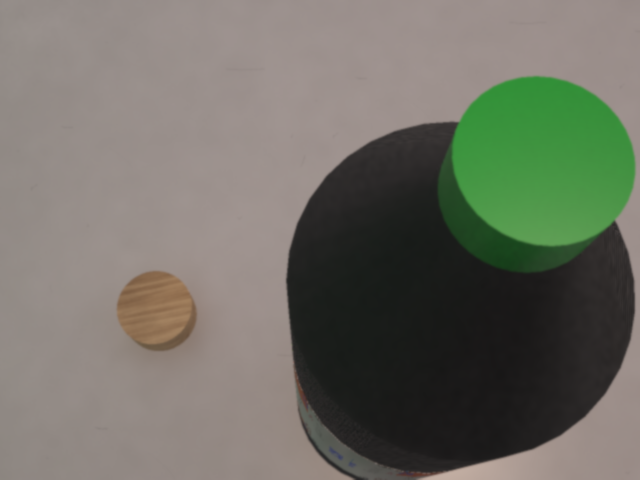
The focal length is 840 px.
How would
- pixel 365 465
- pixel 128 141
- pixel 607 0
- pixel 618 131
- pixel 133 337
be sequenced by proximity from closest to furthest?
pixel 618 131 < pixel 365 465 < pixel 133 337 < pixel 128 141 < pixel 607 0

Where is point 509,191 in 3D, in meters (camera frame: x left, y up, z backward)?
(-0.031, 0.008, -0.136)

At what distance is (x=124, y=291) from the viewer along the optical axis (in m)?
0.428

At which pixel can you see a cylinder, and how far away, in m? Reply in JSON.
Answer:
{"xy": [157, 311], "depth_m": 0.425}

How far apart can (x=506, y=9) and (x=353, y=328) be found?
369 millimetres

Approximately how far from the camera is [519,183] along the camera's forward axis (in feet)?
0.448

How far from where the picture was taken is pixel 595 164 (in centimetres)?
13.8

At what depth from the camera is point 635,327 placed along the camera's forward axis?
44.7 centimetres

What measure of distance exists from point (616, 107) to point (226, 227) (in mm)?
234

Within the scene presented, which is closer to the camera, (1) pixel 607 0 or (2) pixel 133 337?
(2) pixel 133 337

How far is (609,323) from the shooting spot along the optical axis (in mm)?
188

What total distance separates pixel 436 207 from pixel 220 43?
36.6 cm

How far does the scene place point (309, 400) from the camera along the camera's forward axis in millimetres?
267

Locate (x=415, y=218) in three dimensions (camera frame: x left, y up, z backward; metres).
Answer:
(-0.019, 0.004, -0.165)

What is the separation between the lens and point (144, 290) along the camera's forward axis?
0.429 m

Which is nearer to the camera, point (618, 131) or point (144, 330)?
point (618, 131)

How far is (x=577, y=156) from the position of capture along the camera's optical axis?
0.138 metres

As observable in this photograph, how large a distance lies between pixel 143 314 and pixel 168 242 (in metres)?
0.049
